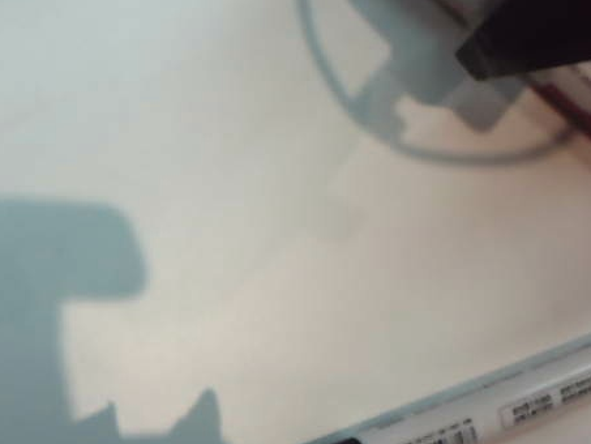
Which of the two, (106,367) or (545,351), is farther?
(545,351)

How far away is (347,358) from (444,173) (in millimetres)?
65

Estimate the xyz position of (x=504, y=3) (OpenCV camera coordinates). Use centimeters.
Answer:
(5.1, -5.3, 15.0)

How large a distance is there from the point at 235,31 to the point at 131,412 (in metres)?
0.109

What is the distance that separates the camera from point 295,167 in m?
0.172

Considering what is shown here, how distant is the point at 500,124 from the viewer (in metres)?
0.196

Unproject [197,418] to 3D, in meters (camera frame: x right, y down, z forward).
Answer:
(-0.025, 0.051, 0.150)

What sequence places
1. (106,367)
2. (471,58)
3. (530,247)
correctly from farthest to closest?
(530,247) > (471,58) > (106,367)

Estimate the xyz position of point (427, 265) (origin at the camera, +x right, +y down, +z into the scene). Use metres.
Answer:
(0.040, 0.013, 0.179)

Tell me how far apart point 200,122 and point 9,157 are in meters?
0.050

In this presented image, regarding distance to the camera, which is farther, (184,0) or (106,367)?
(184,0)

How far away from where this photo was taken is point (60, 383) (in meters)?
0.142

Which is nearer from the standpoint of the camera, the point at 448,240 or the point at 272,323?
the point at 272,323

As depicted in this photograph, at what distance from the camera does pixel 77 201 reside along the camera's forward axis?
0.498 ft

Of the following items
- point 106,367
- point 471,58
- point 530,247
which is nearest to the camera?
point 106,367

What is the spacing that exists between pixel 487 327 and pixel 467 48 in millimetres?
81

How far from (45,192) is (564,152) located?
0.532 ft

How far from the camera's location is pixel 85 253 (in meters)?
0.150

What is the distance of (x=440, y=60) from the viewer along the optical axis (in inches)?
7.63

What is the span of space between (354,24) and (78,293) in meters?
0.114

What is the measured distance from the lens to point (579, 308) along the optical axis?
0.192m

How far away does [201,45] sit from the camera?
0.558ft

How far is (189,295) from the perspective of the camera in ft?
0.511
